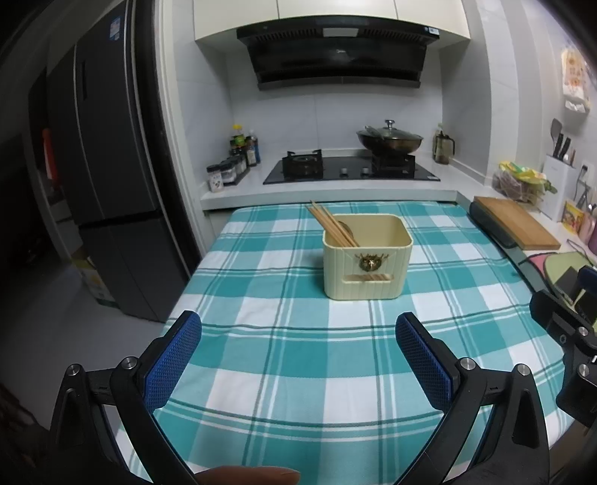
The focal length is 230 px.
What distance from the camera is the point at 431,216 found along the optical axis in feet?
2.25

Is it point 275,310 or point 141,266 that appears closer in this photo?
point 275,310

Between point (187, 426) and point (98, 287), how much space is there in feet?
5.89

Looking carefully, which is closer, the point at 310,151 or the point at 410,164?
the point at 410,164

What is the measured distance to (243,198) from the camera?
842 millimetres

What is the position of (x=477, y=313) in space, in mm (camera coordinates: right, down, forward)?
(360, 140, 349)

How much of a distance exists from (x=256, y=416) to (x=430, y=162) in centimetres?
136.8

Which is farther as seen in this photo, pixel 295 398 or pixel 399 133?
pixel 399 133

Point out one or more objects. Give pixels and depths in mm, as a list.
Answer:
- cream plastic utensil holder [367, 261]: 379 mm
- teal checked tablecloth [299, 355]: 345 mm

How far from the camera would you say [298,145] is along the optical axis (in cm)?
127.2

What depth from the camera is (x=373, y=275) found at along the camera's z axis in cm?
39.7

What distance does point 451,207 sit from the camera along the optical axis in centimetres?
73.2

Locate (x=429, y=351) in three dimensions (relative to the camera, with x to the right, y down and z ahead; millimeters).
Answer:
(52, 43, 74)

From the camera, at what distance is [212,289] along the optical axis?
49.4cm

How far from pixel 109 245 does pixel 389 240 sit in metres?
1.34

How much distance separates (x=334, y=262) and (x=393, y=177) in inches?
25.43

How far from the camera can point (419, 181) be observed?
2.720 feet

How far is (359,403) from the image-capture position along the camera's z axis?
261mm
